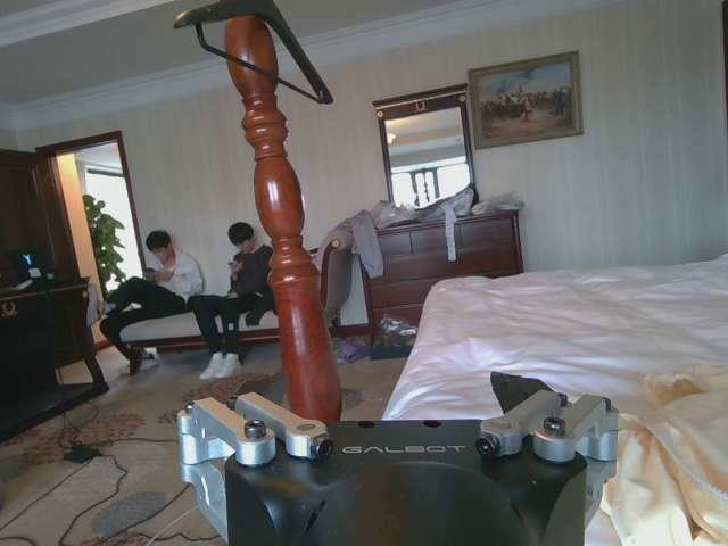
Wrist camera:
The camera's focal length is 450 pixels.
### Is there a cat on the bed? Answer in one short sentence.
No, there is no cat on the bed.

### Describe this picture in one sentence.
A robot gripper is in a bedroom with a turned wooden post in front of it, a bed with white bedding on the right, a dresser with a mirror, and two people sitting on a couch looking down at their hands.

### So how much further back is pixel (x=452, y=118) than the wooden coat stand at (x=283, y=297), then in feet?
9.2 feet

### how far away is the wooden coat stand at (x=283, y=297) from pixel (x=708, y=21)
Answer in feet.
13.1 feet

### Measure the straight-line distance from pixel (x=126, y=100) to pixel (x=108, y=65). Answer in feet.
1.5 feet

### what depth is pixel (x=108, y=65) at
Answer in feet.
12.0 feet

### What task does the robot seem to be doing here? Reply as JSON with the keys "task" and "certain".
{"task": "tidying or handling clothes in a bedroom", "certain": false}

